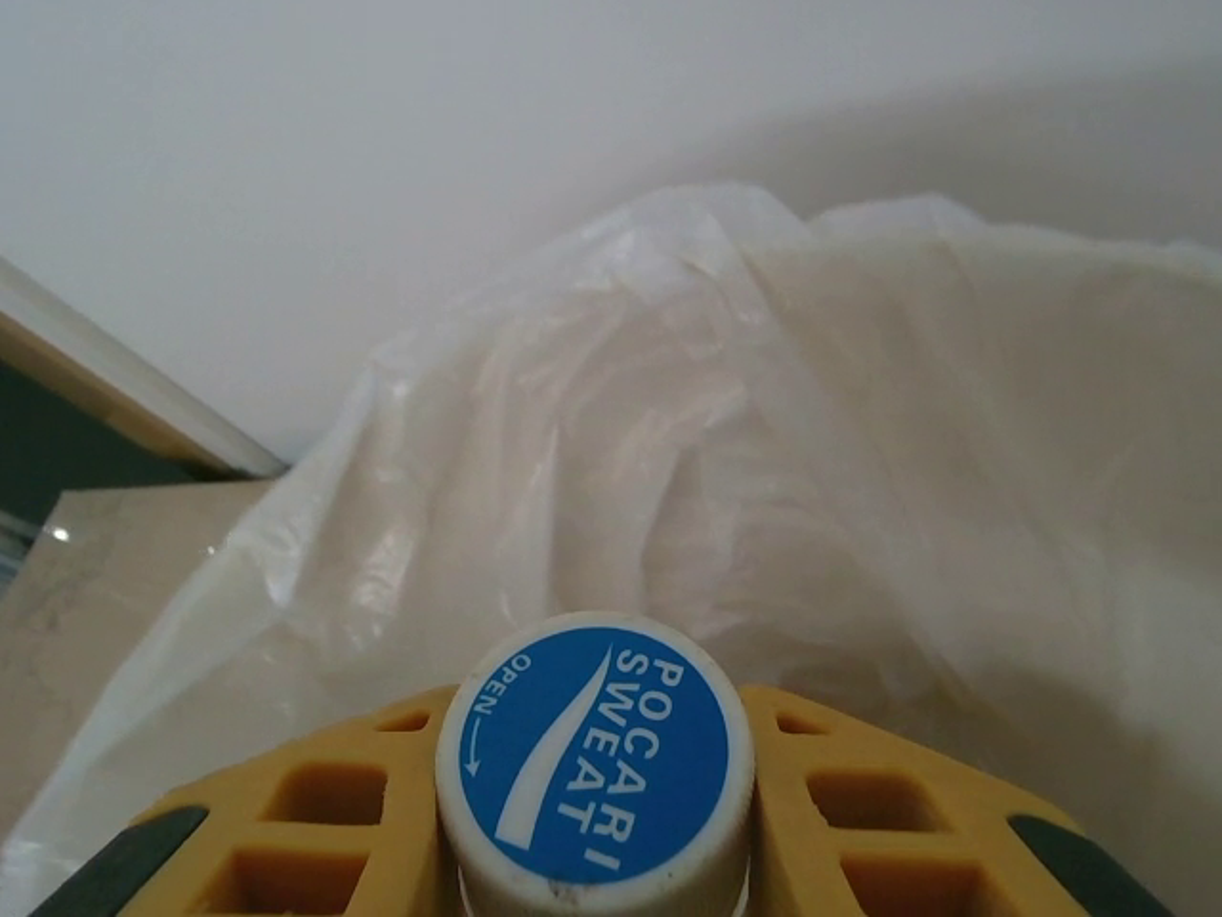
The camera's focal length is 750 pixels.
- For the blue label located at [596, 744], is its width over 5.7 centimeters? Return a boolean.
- false
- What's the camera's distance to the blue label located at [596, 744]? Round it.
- around 0.07 meters
